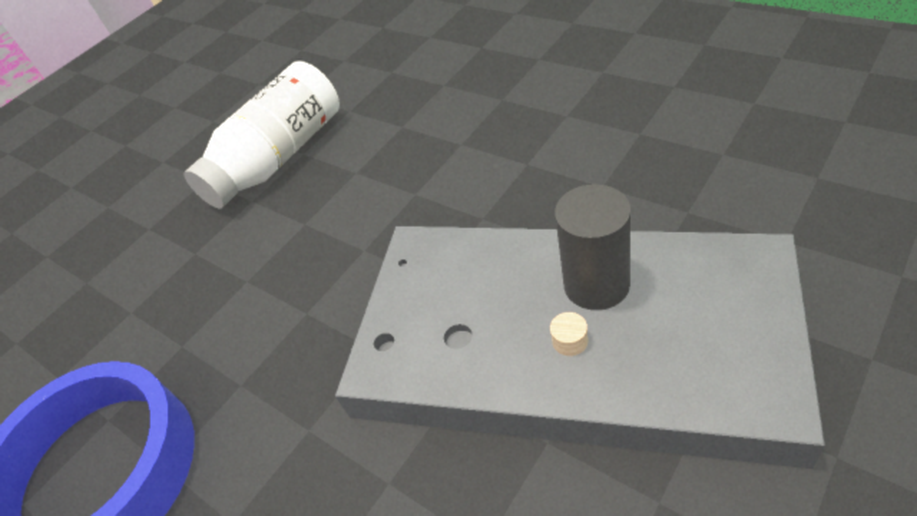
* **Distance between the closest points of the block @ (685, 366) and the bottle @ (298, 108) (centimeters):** 11.2 centimeters
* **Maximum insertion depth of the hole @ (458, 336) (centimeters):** 0.5 centimeters
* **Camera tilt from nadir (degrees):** 42°
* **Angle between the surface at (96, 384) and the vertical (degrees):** 2°
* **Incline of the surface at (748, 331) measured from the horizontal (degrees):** 0°
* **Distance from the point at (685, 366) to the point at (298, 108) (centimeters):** 28.5 centimeters
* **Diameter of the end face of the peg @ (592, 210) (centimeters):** 3.0 centimeters
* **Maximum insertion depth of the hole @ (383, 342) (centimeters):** 0.8 centimeters
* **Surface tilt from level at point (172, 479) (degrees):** 90°
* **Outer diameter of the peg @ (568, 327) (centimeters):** 1.5 centimeters
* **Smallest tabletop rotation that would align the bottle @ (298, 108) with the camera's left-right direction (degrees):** 57°
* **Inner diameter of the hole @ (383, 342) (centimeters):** 1.0 centimeters
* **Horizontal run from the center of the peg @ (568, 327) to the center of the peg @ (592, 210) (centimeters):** 3.3 centimeters
